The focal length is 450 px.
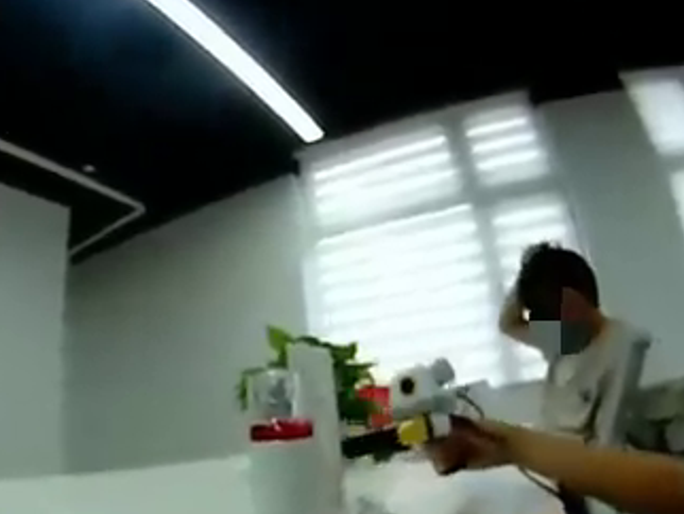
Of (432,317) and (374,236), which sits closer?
(432,317)

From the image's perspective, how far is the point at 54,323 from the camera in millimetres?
2622

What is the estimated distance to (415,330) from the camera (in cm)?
257.8

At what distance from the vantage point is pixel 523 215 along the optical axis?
8.400 ft

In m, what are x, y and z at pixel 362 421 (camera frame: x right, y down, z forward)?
(0.060, 0.422, 1.115)

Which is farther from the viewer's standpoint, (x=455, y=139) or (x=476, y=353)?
(x=455, y=139)

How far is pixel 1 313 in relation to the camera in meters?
2.242

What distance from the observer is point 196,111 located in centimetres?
281.9

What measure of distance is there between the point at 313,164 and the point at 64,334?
2.815m

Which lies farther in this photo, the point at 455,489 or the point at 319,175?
the point at 319,175

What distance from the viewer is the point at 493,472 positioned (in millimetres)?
673

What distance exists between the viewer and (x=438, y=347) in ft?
8.192

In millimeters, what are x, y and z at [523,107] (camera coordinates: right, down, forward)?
(1230, -1023, 2737)

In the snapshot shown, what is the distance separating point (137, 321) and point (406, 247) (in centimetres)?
216.8

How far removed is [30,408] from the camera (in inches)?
88.18

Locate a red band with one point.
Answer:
(283, 432)

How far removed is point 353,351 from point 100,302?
10.639 ft

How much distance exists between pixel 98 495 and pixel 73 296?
3765 millimetres
